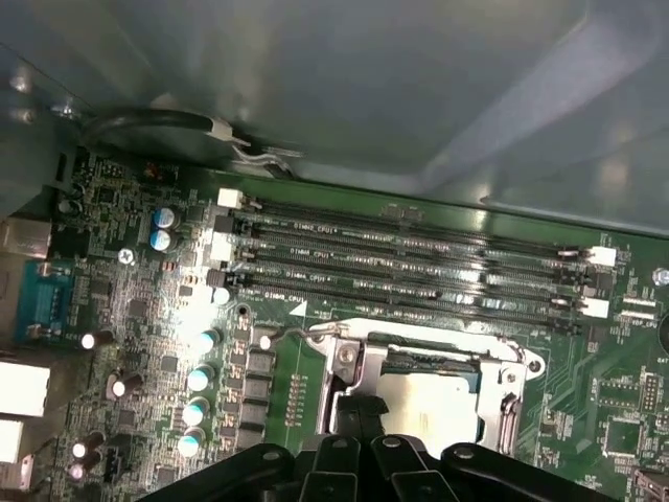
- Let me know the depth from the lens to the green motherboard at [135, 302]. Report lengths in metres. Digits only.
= 0.169
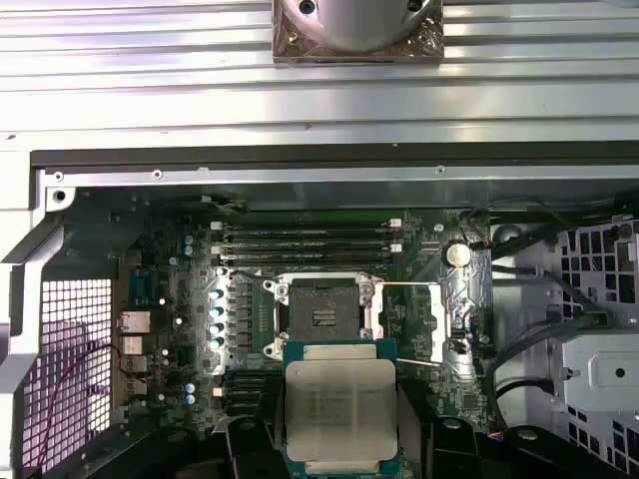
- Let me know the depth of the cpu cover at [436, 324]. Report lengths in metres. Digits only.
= 0.333
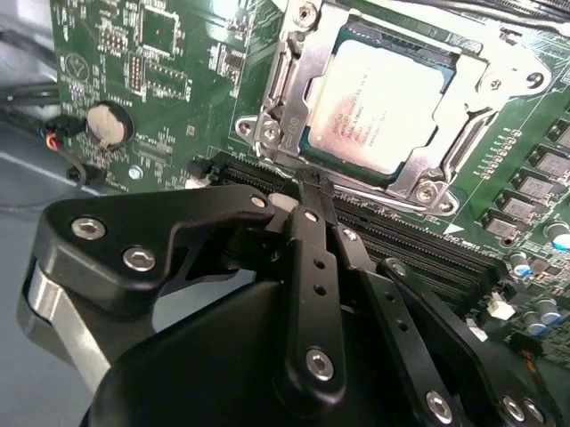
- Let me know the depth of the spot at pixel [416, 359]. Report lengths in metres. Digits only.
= 0.074
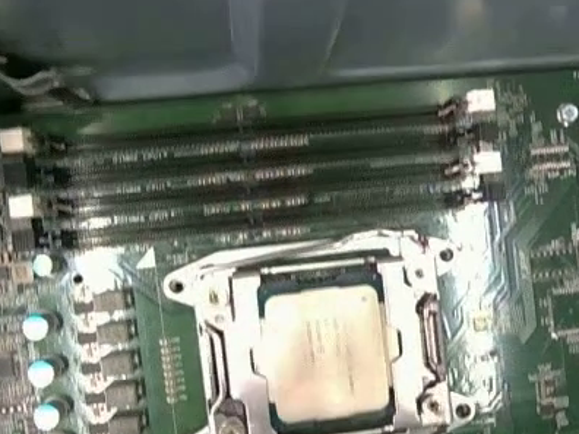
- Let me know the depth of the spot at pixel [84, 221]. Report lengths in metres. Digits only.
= 0.194
